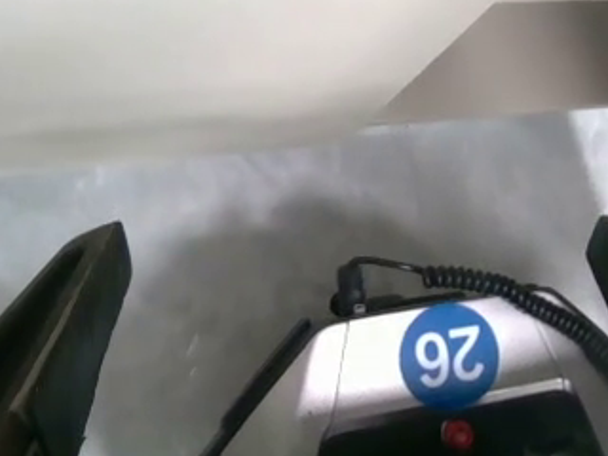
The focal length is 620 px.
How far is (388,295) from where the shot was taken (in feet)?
1.910

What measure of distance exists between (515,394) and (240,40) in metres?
0.415

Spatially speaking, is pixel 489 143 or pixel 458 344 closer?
pixel 458 344

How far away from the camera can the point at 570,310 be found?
22.61 inches

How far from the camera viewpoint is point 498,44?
0.666m

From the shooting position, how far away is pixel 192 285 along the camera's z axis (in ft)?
2.325

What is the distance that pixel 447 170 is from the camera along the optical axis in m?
0.768

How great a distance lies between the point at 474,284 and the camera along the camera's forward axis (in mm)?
564

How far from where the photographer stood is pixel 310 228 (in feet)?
2.419

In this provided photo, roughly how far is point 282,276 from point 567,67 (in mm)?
397

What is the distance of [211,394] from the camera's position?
2.356ft

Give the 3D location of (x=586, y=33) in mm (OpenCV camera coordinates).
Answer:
(307, -211, 678)

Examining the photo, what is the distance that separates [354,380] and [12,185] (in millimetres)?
422

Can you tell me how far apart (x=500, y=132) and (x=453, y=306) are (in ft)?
1.058

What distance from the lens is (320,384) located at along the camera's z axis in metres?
0.526

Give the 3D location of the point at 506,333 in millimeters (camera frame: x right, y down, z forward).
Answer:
(187, 98, 562)

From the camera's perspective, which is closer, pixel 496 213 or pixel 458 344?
pixel 458 344

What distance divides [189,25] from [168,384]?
1.657 ft

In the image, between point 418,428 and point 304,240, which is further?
point 304,240

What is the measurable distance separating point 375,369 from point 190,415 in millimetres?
281

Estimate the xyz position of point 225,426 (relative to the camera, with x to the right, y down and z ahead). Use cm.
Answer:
(-7.1, 17.9, 54.6)
